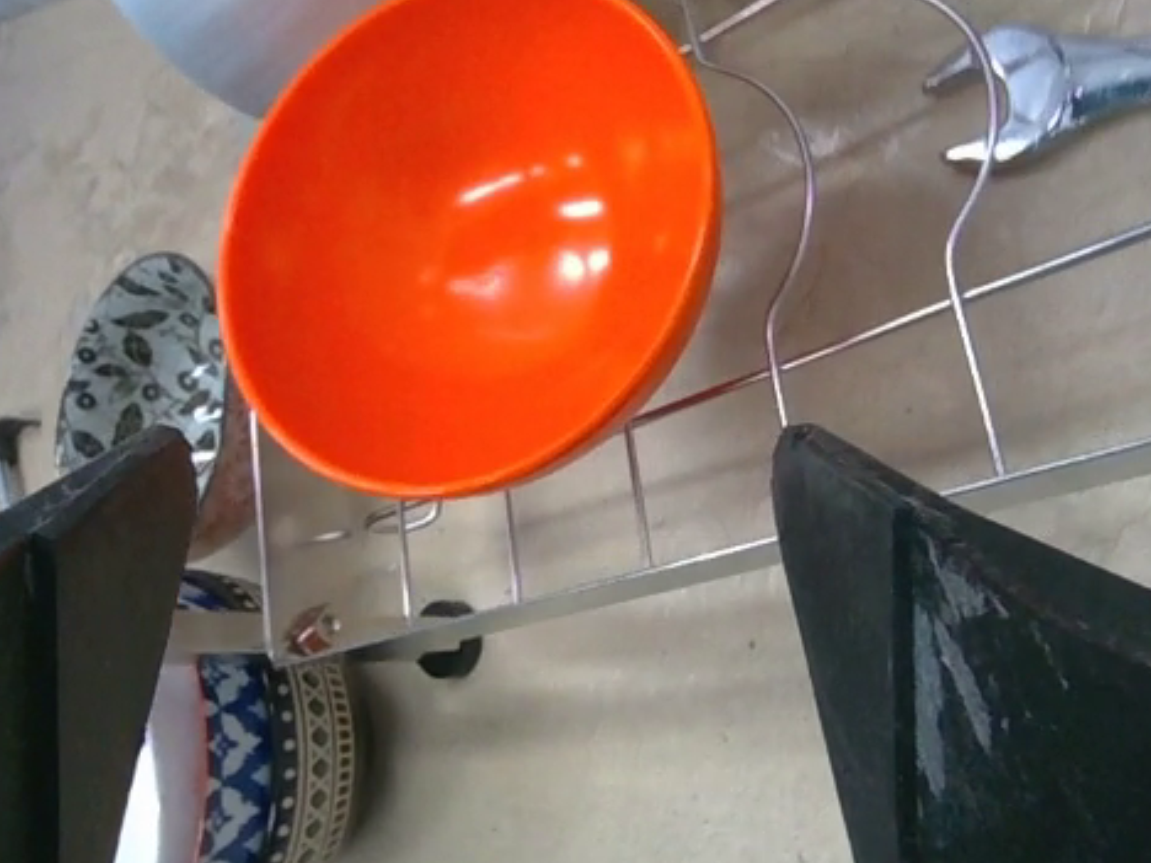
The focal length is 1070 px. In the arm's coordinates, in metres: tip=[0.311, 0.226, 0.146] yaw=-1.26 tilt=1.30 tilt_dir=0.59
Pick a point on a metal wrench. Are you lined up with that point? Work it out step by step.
Metal wrench: at (1078, 79)
Going straight down, the gripper lands at: (910, 522)
Gap right in the image ≈ 0.050 m
Gap up in the image ≈ 0.090 m
Image right, in the arm's axes = (cos(yaw), sin(yaw)) = (cos(-1.26), sin(-1.26)) = (0.306, -0.952)
Image up, in the arm's axes = (-sin(yaw), cos(yaw)) = (0.952, 0.306)
Move = gap right × image right + gap up × image up = 0.050 × (0.306, -0.952) + 0.090 × (0.952, 0.306) = (0.101, -0.020) m
Goal = tip + move = (0.311, 0.226) + (0.101, -0.020) = (0.412, 0.206) m
Length of the move = √(0.101² + (-0.020)²) = 0.103 m
Lined up (within 0.02 m)? 0.103 ≥ 0.02, so no
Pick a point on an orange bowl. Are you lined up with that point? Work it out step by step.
Orange bowl: at (470, 239)
Going straight down, the gripper lands at: (910, 522)
Gap right in the image ≈ -0.055 m
Gap up in the image ≈ 0.061 m
Image right, in the arm's axes = (cos(yaw), sin(yaw)) = (cos(-1.26), sin(-1.26)) = (0.306, -0.952)
Image up, in the arm's axes = (-sin(yaw), cos(yaw)) = (0.952, 0.306)
Move = gap right × image right + gap up × image up = -0.055 × (0.306, -0.952) + 0.061 × (0.952, 0.306) = (0.041, 0.071) m
Goal = tip + move = (0.311, 0.226) + (0.041, 0.071) = (0.352, 0.297) m
Length of the move = √(0.041² + 0.071²) = 0.082 m
Lined up (within 0.02 m)? 0.082 ≥ 0.02, so no
